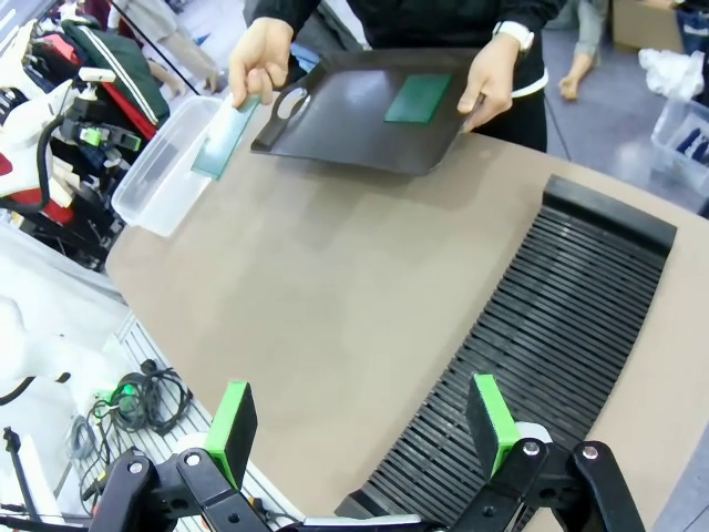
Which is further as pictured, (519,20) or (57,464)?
(57,464)

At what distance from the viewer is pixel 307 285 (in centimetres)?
60.1

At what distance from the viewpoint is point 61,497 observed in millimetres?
953

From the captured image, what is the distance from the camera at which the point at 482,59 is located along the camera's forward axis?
1.511ft

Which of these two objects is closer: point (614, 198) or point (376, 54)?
point (614, 198)

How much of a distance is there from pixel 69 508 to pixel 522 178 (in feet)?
5.00

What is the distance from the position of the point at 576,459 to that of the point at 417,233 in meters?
0.48

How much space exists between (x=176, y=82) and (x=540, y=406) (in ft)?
10.57

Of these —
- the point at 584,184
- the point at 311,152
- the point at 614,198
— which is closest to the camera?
the point at 614,198

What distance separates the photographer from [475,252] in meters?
0.51

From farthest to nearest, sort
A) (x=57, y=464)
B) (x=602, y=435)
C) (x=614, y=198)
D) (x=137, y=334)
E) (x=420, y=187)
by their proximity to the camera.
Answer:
(x=57, y=464)
(x=137, y=334)
(x=420, y=187)
(x=614, y=198)
(x=602, y=435)

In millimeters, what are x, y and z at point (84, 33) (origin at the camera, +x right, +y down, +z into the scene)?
(-1110, -984, 1155)

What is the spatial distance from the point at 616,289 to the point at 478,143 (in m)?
0.31

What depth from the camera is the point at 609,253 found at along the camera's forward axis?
15.85 inches

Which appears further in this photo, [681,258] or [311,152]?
[311,152]

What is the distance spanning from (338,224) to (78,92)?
56.0cm

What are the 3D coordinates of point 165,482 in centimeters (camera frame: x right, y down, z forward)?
(-5.2, 5.7, 9.1)

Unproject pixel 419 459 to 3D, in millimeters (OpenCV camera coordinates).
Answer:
(71, 205, 407)

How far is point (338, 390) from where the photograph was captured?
0.51m

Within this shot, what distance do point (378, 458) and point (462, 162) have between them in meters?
0.43

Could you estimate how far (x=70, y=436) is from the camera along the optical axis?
2.898ft

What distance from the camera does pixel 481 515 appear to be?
76mm

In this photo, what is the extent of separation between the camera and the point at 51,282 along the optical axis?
5.050 feet
